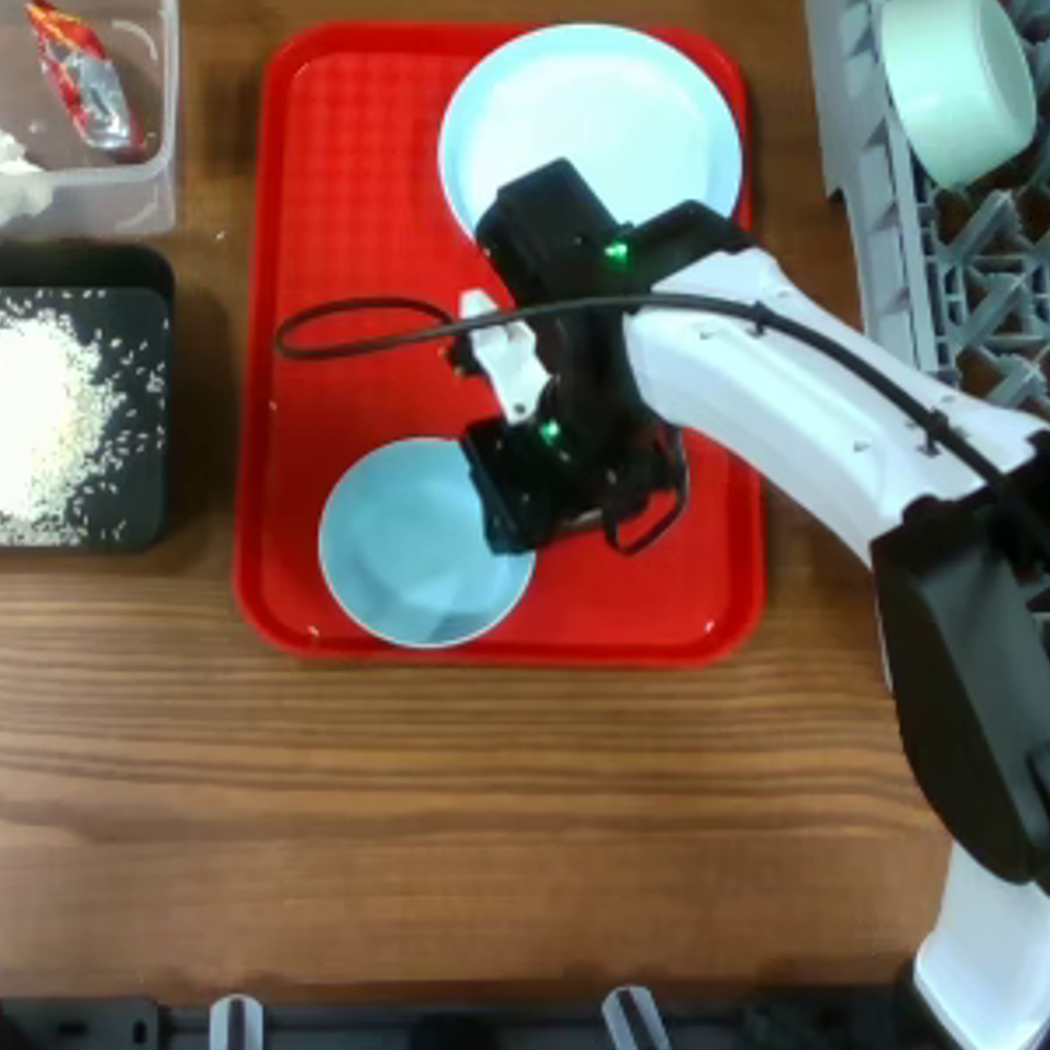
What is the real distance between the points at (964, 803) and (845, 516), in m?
0.101
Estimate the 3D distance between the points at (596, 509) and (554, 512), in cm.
2.3
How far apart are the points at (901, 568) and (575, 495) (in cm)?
32.9
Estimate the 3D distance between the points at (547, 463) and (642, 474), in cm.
6.0
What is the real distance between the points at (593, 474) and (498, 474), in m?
0.050
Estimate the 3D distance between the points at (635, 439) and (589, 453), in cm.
2.6
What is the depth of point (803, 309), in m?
0.591
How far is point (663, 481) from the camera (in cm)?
81.9
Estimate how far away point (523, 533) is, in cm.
78.5
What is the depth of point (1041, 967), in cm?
59.1
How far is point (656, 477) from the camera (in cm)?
81.9
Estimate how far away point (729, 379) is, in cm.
58.6
